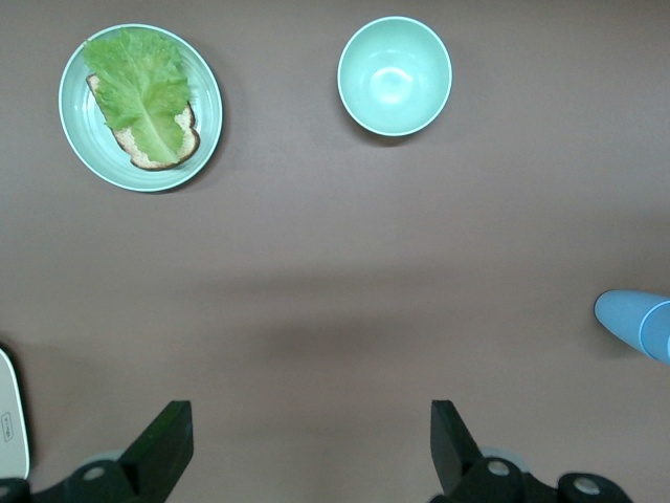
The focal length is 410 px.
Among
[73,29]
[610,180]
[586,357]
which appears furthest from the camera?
[586,357]

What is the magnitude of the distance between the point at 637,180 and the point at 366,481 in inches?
22.95

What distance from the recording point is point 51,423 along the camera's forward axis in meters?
0.585

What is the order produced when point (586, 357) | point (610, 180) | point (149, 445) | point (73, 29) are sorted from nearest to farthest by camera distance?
point (149, 445)
point (73, 29)
point (610, 180)
point (586, 357)

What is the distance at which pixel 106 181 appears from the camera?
0.534m

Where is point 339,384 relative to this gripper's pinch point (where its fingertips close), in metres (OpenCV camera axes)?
(0.012, 0.123, 0.424)

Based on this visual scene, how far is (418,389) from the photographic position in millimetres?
593

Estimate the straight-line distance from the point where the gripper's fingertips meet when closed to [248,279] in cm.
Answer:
41.3

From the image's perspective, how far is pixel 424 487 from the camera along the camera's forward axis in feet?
2.030

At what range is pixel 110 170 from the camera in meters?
0.517

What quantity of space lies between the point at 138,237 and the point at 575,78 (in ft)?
2.035

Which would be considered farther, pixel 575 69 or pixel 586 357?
pixel 586 357

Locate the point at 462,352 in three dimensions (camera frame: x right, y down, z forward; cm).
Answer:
(18.0, 14.0, 58.7)

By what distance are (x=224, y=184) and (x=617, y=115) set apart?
0.535 metres

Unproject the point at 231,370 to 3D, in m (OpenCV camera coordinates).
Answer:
(-0.152, 0.164, 0.580)

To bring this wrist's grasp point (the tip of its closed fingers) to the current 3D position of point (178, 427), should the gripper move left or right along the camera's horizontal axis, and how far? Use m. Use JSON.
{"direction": "left", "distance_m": 0.044}

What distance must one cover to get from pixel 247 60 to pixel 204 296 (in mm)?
317

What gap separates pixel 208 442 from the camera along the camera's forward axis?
1.958ft

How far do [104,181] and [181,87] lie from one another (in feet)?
0.541

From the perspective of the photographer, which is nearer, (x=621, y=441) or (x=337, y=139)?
(x=337, y=139)

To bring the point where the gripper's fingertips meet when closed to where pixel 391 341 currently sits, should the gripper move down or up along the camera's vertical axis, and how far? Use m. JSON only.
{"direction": "down", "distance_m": 0.059}

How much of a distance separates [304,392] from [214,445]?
158mm

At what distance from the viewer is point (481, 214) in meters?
0.556

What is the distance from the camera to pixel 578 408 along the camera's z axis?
0.607m

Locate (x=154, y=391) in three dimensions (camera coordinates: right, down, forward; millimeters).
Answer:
(-265, 195, 582)

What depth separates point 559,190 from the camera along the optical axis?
554mm

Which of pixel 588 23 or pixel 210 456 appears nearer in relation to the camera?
pixel 588 23
